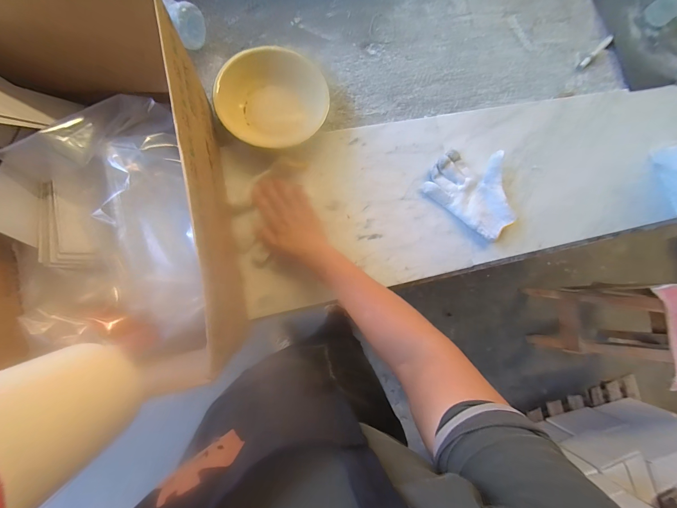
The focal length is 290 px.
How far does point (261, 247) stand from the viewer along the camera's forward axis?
19.32 inches

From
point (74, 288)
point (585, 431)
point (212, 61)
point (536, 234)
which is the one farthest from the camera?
point (585, 431)

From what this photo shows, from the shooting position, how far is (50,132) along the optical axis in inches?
13.70

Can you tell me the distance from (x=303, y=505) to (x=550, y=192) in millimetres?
676

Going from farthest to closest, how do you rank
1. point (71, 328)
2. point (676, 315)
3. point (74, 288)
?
point (676, 315) → point (74, 288) → point (71, 328)

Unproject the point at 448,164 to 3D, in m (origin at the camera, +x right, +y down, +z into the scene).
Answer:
(0.208, -0.169, 0.547)

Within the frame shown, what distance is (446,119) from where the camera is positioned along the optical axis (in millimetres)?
570

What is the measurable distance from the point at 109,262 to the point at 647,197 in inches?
40.61

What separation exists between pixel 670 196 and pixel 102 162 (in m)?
1.05

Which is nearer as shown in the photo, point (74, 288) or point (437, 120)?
point (74, 288)

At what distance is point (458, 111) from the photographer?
0.59 metres

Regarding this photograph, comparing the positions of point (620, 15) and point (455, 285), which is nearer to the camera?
point (620, 15)

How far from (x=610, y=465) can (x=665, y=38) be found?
1.40m

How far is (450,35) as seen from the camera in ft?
1.97

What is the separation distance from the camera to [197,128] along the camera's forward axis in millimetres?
357

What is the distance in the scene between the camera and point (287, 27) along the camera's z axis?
22.08 inches

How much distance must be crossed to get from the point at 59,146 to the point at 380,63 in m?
0.54

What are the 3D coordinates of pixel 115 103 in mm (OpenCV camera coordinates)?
(-317, -214, 414)

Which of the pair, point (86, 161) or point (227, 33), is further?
point (227, 33)

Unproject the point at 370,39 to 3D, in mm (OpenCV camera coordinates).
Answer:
(63, -426, 577)

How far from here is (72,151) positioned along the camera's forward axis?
357 millimetres

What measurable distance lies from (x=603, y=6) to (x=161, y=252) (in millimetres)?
1031

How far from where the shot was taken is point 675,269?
1765 millimetres
